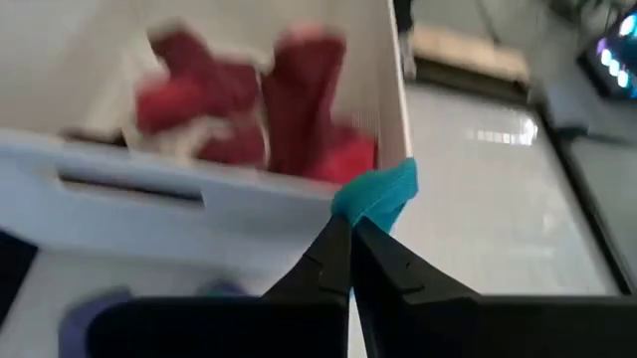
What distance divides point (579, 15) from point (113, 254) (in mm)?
3902

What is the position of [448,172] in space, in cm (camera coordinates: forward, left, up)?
(49.2, -20.0, 0.8)

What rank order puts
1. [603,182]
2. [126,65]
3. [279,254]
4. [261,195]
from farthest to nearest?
1. [603,182]
2. [126,65]
3. [279,254]
4. [261,195]

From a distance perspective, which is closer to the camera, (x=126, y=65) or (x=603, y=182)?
(x=126, y=65)

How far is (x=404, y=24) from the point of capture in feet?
1.543

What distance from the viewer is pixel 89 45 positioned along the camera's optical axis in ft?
1.094

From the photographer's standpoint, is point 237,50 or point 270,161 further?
point 237,50

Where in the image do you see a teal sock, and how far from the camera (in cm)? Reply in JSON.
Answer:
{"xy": [378, 194], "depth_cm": 11.0}

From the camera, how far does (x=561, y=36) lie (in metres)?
2.774

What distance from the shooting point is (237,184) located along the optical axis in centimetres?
15.1

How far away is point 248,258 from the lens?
0.287m

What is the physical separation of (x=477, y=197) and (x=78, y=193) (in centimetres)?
48.0

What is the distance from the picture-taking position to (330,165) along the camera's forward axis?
0.633 ft

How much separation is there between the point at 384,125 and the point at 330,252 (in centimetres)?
16.4

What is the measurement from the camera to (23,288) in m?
0.286

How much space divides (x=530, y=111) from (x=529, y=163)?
14.1 cm

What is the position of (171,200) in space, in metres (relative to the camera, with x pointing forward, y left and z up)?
(0.178, 0.081, -0.013)

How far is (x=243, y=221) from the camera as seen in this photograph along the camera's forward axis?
0.651 feet
